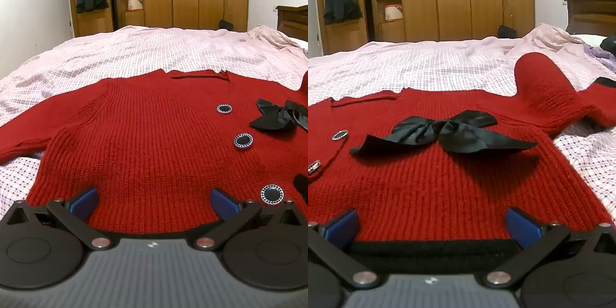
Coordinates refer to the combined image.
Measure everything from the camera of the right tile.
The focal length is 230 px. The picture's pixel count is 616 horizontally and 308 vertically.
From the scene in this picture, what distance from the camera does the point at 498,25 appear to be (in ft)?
8.158

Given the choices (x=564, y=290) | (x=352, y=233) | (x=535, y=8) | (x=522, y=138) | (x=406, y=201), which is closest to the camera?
(x=564, y=290)

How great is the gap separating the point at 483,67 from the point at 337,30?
3.282m

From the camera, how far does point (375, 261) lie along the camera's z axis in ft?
0.343

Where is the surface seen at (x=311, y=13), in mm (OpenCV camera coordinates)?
(-2152, -2131, 2430)

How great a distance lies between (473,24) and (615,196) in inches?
110.26

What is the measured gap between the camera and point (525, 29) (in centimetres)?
253.0

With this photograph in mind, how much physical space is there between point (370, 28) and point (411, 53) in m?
2.658

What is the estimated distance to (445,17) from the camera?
7.803 ft

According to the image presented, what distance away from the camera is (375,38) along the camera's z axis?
2882 millimetres

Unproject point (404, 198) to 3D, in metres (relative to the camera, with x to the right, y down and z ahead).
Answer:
(-0.040, 0.031, 0.157)

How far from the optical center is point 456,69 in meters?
0.504

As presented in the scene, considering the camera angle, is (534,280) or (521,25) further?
(521,25)

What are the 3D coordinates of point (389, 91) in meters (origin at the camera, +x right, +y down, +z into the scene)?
(-0.123, -0.109, 0.379)

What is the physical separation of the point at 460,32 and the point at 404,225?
2783 mm

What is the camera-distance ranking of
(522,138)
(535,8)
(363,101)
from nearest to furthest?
(522,138)
(363,101)
(535,8)

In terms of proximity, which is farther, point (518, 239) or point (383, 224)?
point (383, 224)

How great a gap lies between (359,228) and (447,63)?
0.535m

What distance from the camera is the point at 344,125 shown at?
27.2 cm

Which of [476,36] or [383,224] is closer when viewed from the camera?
[383,224]

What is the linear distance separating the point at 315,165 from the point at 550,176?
197 millimetres

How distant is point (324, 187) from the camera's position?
15.7 cm

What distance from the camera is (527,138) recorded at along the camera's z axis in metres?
0.210
